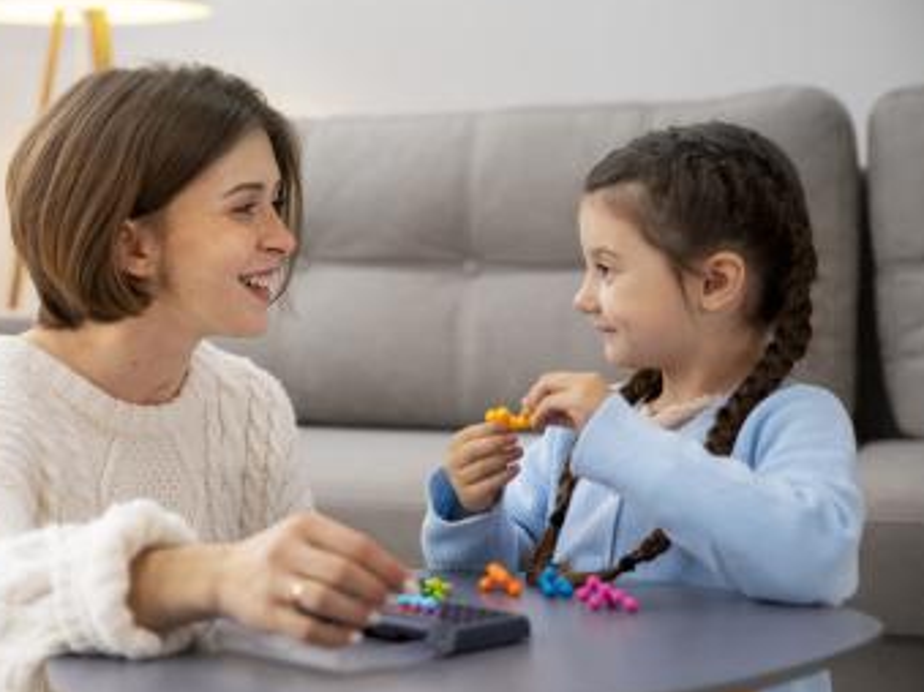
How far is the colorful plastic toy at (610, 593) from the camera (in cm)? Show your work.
Opposite edges: (580, 584), (635, 612)
Actual size ≈ 4.1 cm
Apparent size = √((635 - 580)² + (612 - 584)²) = 62 px
Focal length ≈ 1710 px
Distance = focal length · actual size / apparent size = 1710 · 4.1 / 62 = 113.1 cm
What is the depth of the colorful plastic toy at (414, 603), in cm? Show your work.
Opposite edges: (391, 604), (442, 604)
Actual size ≈ 3.0 cm
Apparent size = 442 - 391 = 51 px
Distance = focal length · actual size / apparent size = 1710 · 3.0 / 51 = 100.6 cm
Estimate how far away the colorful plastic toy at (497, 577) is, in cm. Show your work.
Opposite edges: (476, 584), (524, 584)
Actual size ≈ 3.4 cm
Apparent size = 524 - 476 = 48 px
Distance = focal length · actual size / apparent size = 1710 · 3.4 / 48 = 121.1 cm
